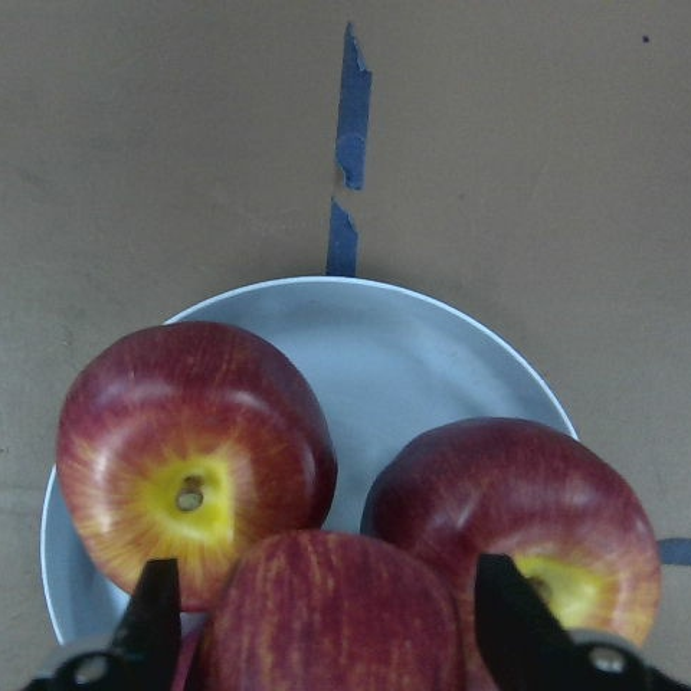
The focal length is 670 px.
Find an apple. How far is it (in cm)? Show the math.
Position in the image: (195, 452)
Edges: (79, 536), (300, 372)
Size in the image = √((300 − 79)² + (536 − 372)²) = 275 px
Real size ≈ 7.0 cm
Depth = focal length × real size ÷ size in the image = 670 × 7.0 ÷ 275 = 17.1 cm
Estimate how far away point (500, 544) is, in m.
0.164
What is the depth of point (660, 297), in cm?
22.6
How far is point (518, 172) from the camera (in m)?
0.222
